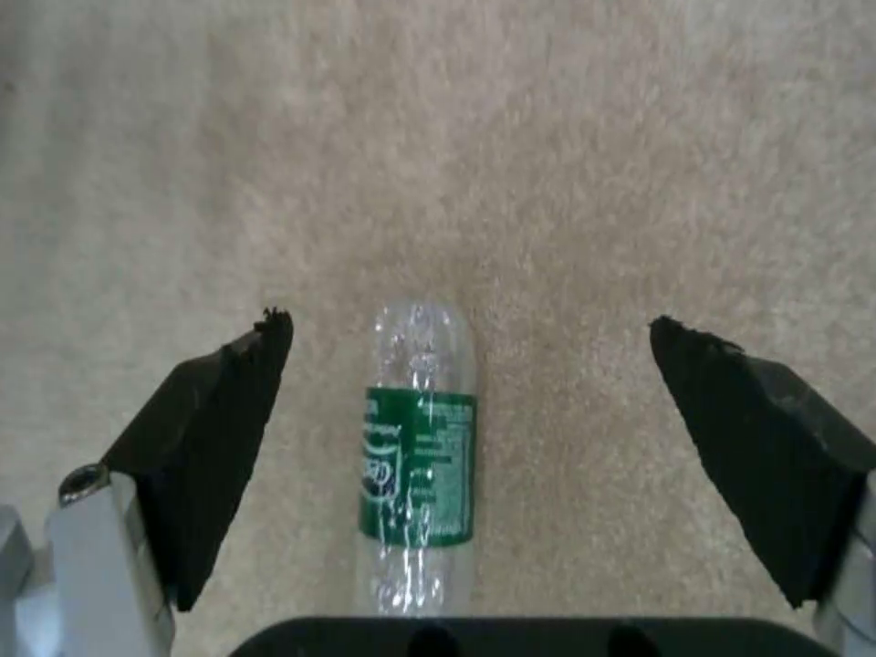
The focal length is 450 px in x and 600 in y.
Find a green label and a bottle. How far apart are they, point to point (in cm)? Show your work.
Green label: pixel (418, 441), depth ≈ 20.2 cm
Bottle: pixel (415, 555), depth ≈ 20.1 cm
Offset in the image plane ≈ 3.9 cm
Depth offset = 20.2 − 20.1 = 0.1 cm
Straight-line distance = √(offset in the image plane² + depth offset²) = √(3.9² + 0.1²) = 3.9 cm
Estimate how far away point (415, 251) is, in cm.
28.2
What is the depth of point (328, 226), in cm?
29.4
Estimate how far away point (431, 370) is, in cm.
21.7
